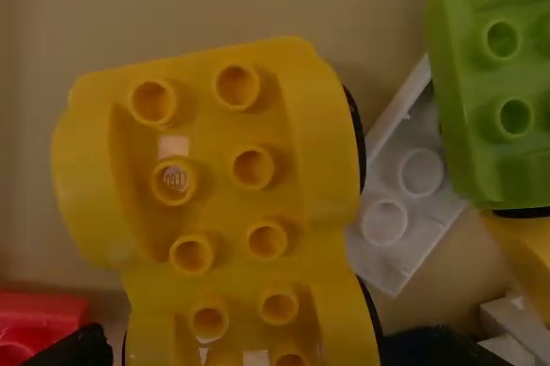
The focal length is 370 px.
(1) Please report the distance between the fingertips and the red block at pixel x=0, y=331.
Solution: About 65 millimetres.
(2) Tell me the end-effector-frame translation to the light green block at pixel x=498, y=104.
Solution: Right 47 millimetres / up 59 millimetres / forward 7 millimetres.
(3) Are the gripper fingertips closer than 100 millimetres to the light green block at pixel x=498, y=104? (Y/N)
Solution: Y
